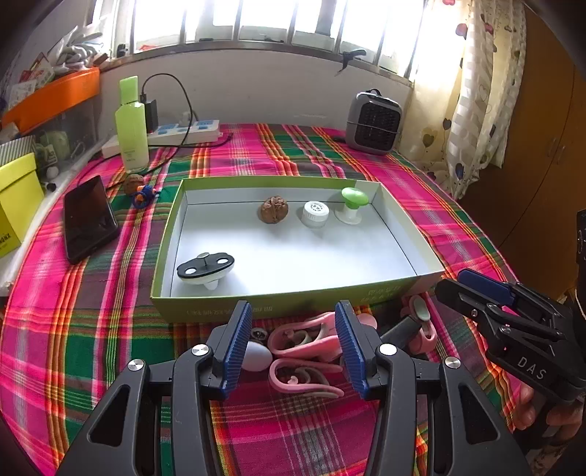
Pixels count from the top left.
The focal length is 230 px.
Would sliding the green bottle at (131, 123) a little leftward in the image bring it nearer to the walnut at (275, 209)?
no
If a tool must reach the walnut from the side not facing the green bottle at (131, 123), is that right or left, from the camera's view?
right
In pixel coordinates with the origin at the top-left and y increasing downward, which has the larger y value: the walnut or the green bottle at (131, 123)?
the walnut
